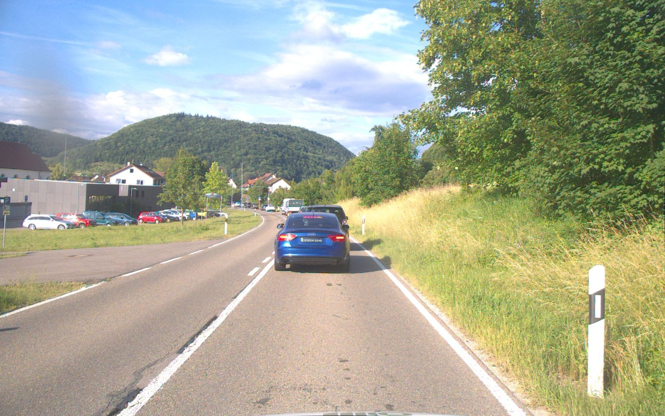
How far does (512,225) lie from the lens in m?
16.2

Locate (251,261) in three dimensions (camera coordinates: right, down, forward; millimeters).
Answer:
(-2444, 1516, 15740)

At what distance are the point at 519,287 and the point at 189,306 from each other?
5.15 meters

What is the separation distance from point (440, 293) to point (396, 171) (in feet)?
139

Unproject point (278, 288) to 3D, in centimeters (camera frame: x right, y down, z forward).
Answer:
(-111, 150, 1044)

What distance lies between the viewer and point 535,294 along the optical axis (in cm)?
820

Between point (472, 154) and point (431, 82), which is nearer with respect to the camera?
point (431, 82)

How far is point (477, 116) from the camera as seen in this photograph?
21870 mm

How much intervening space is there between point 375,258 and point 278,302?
8547mm

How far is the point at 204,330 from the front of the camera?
6.87 metres

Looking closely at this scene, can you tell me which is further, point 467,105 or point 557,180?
point 467,105

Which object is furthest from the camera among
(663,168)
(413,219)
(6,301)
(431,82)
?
(413,219)

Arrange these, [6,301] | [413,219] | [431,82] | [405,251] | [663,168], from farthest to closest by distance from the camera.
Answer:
[413,219] > [431,82] > [405,251] > [663,168] > [6,301]

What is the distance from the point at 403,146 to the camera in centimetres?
5175

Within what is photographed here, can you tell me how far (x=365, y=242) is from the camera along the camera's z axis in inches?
978

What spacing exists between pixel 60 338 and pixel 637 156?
1157 centimetres

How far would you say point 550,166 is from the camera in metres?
15.1

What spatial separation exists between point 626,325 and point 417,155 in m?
48.7

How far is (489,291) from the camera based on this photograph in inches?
354

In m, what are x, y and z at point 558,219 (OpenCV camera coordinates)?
(6.10, 0.40, 15.50)

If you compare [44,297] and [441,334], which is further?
[44,297]

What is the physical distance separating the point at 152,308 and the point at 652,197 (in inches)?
398

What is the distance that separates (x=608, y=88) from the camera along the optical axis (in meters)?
12.7
